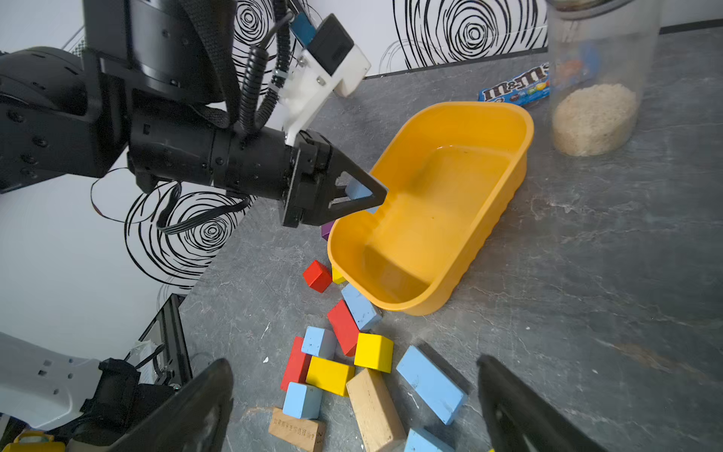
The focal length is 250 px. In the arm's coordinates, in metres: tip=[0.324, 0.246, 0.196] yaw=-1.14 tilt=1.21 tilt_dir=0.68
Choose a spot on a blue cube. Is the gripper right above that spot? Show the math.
Blue cube: pixel (302, 403)
Going straight down, the gripper lands at: (471, 410)
Error right in the image ≈ -0.170 m
Error up in the image ≈ 0.009 m
Image right, in the arm's axes = (cos(yaw), sin(yaw)) = (cos(-1.14), sin(-1.14)) = (0.418, -0.909)
Image up, in the arm's axes = (-sin(yaw), cos(yaw)) = (0.909, 0.418)
Move = error right · image right + error up · image up = -0.170 · (0.418, -0.909) + 0.009 · (0.909, 0.418) = (-0.063, 0.158) m
Goal = tip + move = (0.324, 0.246) + (-0.063, 0.158) = (0.261, 0.404) m
Distance to move = √((-0.063)² + 0.158²) = 0.170 m
Lined up (within 0.02 m)? 0.170 ≥ 0.02, so no
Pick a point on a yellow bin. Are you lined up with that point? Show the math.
Yellow bin: pixel (450, 168)
Going straight down, the gripper lands at: (471, 410)
Error right in the image ≈ 0.045 m (measured in the arm's xy plane; from this camera angle, the point appears left of the landing spot)
Error up in the image ≈ 0.256 m
Image right, in the arm's axes = (cos(yaw), sin(yaw)) = (cos(-1.14), sin(-1.14)) = (0.418, -0.909)
Image up, in the arm's axes = (-sin(yaw), cos(yaw)) = (0.909, 0.418)
Move = error right · image right + error up · image up = 0.045 · (0.418, -0.909) + 0.256 · (0.909, 0.418) = (0.252, 0.066) m
Goal = tip + move = (0.324, 0.246) + (0.252, 0.066) = (0.576, 0.312) m
Distance to move = √(0.252² + 0.066²) = 0.260 m
Lined up (within 0.02 m)? 0.260 ≥ 0.02, so no
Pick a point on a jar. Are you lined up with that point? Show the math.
Jar: pixel (603, 33)
Going straight down, the gripper lands at: (471, 410)
Error right in the image ≈ 0.172 m
Error up in the image ≈ 0.193 m
Image right, in the arm's axes = (cos(yaw), sin(yaw)) = (cos(-1.14), sin(-1.14)) = (0.418, -0.909)
Image up, in the arm's axes = (-sin(yaw), cos(yaw)) = (0.909, 0.418)
Move = error right · image right + error up · image up = 0.172 · (0.418, -0.909) + 0.193 · (0.909, 0.418) = (0.247, -0.076) m
Goal = tip + move = (0.324, 0.246) + (0.247, -0.076) = (0.571, 0.170) m
Distance to move = √(0.247² + (-0.076)²) = 0.258 m
Lined up (within 0.02 m)? 0.258 ≥ 0.02, so no
